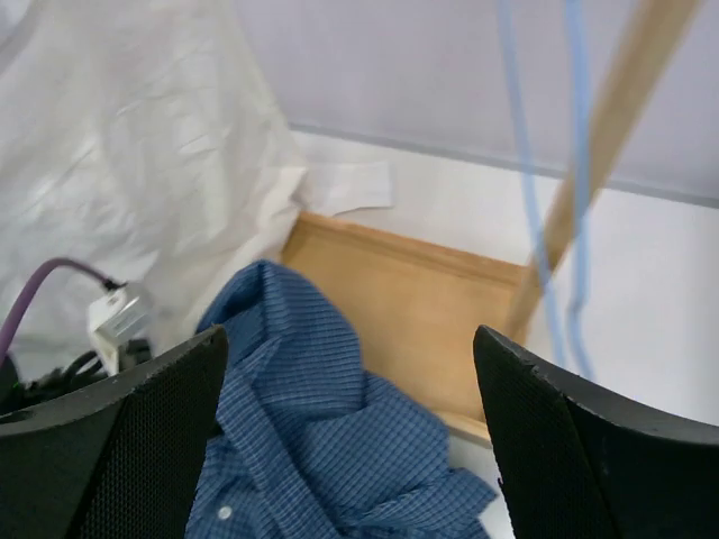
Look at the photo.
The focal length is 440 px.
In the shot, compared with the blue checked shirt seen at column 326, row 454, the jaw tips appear higher.
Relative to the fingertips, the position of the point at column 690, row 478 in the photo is lower.
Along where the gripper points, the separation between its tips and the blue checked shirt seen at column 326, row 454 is 6 cm.
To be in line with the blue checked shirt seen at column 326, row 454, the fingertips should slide 3 cm to the left.
